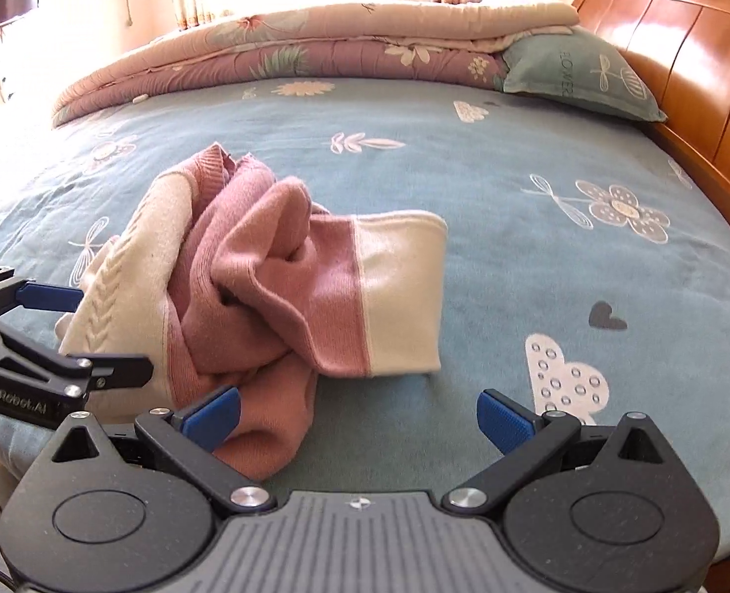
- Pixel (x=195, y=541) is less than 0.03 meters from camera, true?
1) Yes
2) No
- 2)
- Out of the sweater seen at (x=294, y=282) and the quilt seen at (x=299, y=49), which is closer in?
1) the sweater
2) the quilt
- 1)
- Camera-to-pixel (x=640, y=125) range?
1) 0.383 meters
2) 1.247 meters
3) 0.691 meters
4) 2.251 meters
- 3)
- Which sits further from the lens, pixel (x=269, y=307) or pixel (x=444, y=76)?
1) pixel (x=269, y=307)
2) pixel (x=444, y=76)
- 2)
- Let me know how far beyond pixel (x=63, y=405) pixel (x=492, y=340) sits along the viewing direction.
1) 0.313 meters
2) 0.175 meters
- 2)
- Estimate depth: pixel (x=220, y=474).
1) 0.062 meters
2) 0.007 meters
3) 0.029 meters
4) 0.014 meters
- 1)
